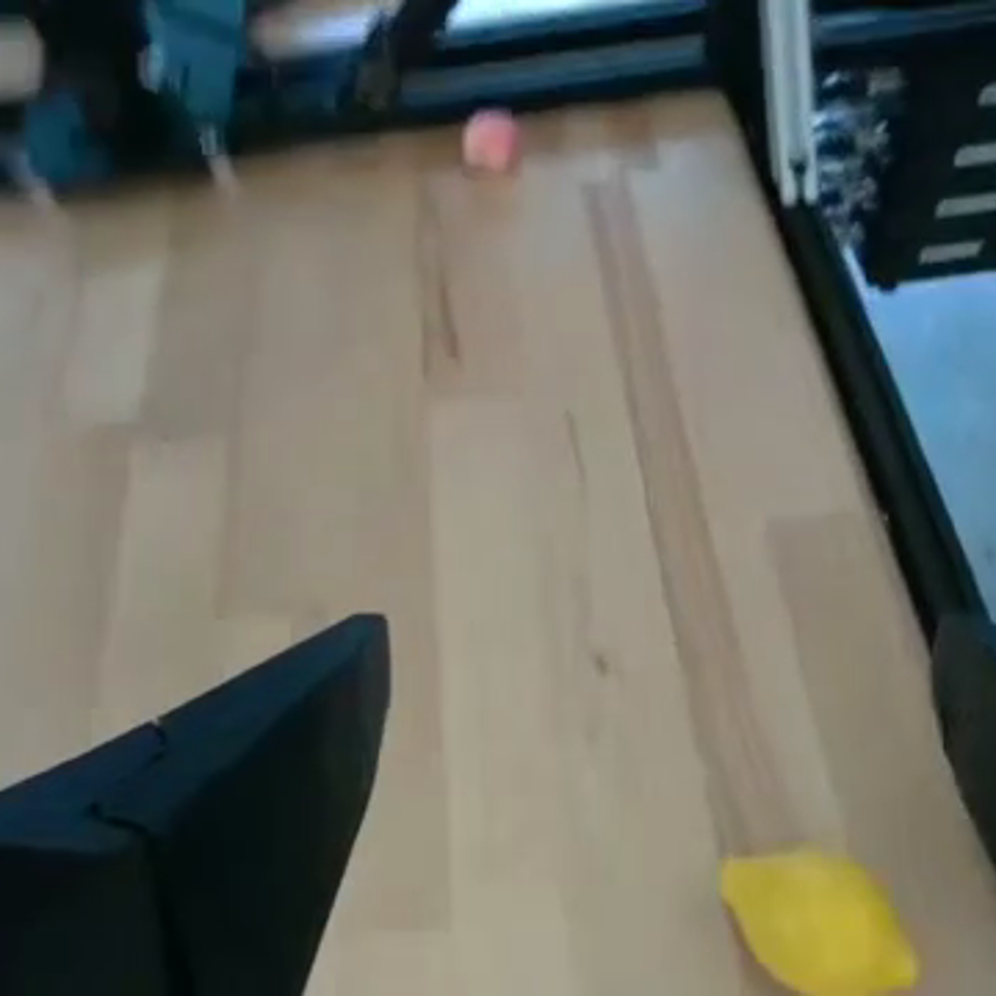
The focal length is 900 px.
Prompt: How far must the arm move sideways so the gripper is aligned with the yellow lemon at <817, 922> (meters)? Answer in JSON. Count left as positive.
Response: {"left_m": -0.068}

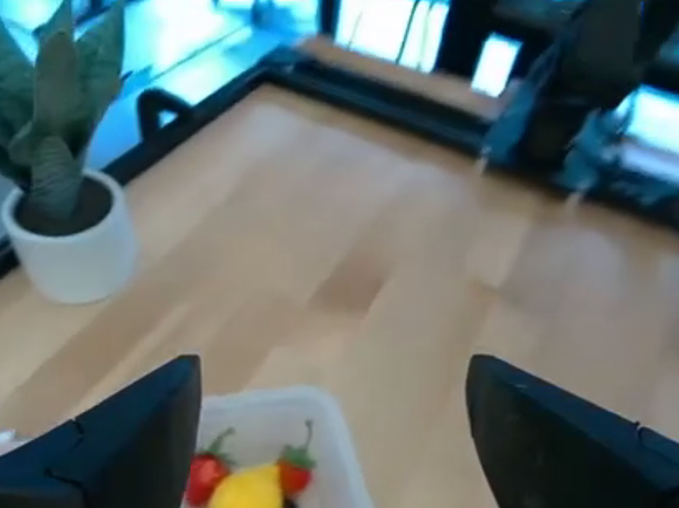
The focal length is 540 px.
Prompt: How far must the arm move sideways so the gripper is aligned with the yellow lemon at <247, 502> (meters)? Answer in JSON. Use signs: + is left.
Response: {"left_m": 0.027}

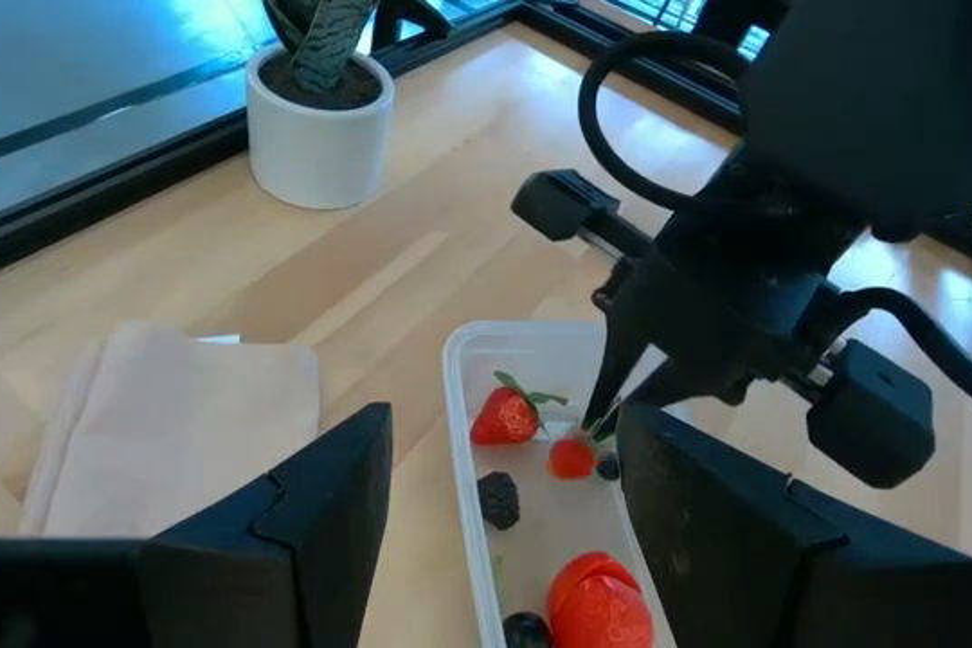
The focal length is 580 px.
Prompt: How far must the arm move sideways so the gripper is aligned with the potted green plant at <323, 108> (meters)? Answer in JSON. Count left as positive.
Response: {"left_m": 0.085}

